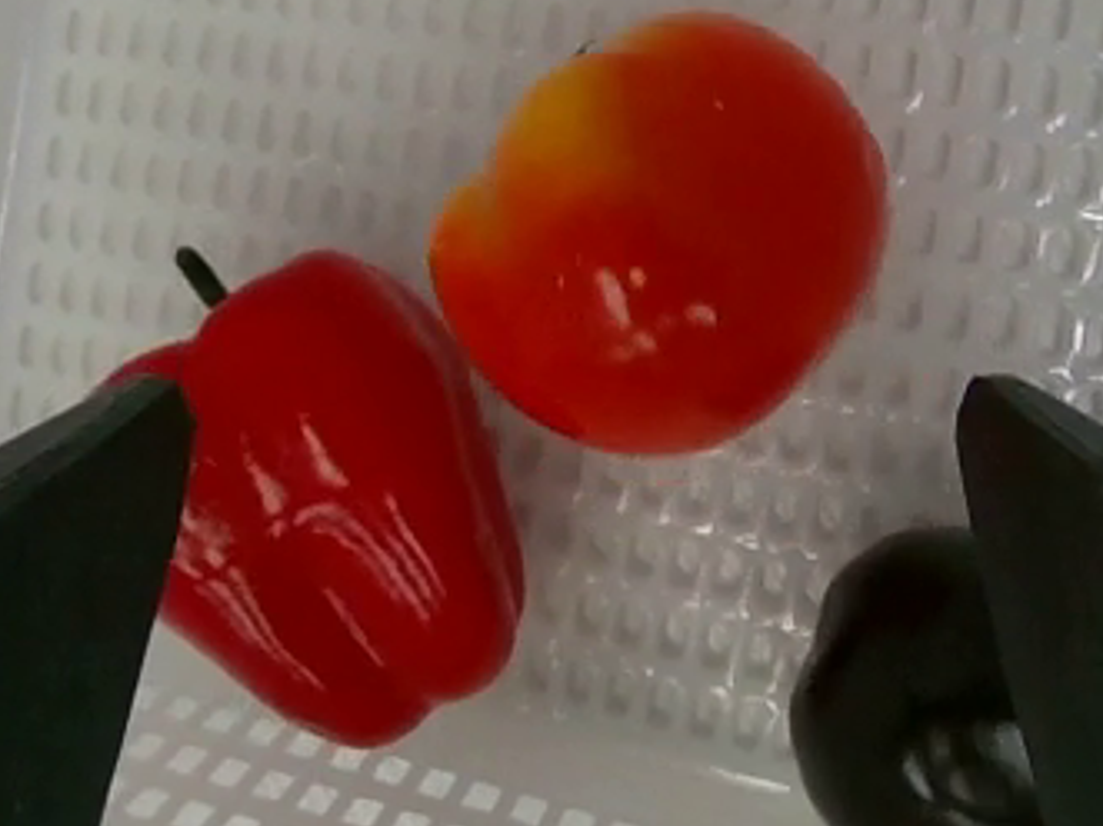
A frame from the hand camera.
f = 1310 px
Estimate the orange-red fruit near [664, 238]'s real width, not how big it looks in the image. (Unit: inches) 2.7 inches
